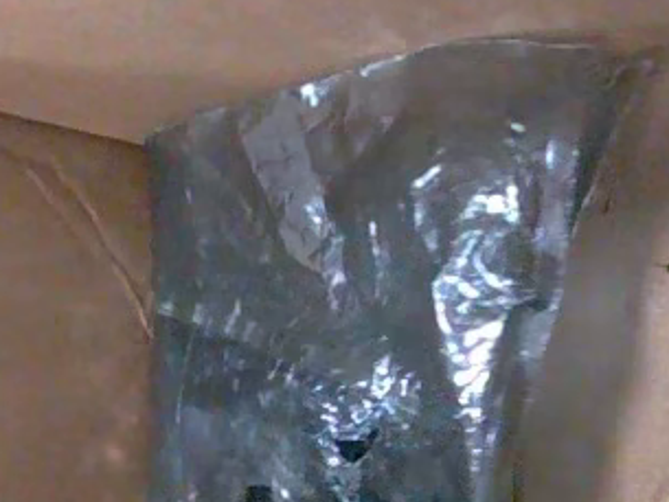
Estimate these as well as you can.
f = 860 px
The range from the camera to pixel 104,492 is 26 cm.
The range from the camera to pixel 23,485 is 24 cm.
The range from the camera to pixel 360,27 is 18 cm.
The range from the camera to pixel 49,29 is 19 cm.
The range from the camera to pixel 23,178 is 25 cm.
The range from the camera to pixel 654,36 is 18 cm.
